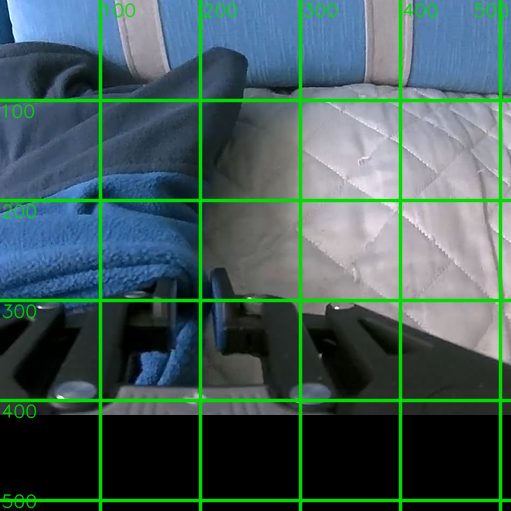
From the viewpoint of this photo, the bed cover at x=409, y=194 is 24.2 cm away.
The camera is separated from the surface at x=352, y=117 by 29.3 cm.
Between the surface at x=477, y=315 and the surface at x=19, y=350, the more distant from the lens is the surface at x=477, y=315.
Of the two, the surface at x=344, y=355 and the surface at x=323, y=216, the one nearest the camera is the surface at x=344, y=355.
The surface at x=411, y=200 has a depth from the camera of 23.9 cm.
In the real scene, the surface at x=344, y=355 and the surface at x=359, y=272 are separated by 14.7 cm, point to point.
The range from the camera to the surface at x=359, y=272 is 21.8 cm.
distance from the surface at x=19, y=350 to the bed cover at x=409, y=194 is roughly 23.3 cm
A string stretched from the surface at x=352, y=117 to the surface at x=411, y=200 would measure 8.7 cm.
